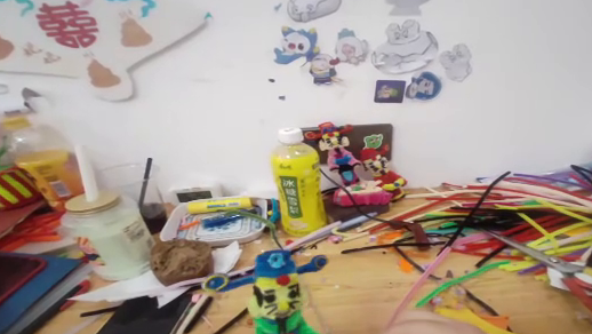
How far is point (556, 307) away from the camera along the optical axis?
0.351m

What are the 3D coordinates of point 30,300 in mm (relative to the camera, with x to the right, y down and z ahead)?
(-289, 198, 441)

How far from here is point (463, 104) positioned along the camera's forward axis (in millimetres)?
544

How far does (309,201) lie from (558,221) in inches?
13.34

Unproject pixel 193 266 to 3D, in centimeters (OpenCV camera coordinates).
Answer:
(-11.6, 15.5, 44.3)

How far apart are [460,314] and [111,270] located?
406 millimetres

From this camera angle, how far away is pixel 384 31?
1.589ft

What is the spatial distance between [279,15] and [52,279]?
51.7 cm

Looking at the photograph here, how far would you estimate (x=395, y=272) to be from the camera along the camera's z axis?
42.6 cm

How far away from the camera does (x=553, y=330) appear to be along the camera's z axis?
1.073 ft

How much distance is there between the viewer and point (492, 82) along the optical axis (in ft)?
1.736

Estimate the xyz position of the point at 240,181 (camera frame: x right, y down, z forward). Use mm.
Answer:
(-88, 34, 631)

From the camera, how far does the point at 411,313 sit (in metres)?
0.252

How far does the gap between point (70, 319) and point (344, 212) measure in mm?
354

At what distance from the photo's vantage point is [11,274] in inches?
19.04

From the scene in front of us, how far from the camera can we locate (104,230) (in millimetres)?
448
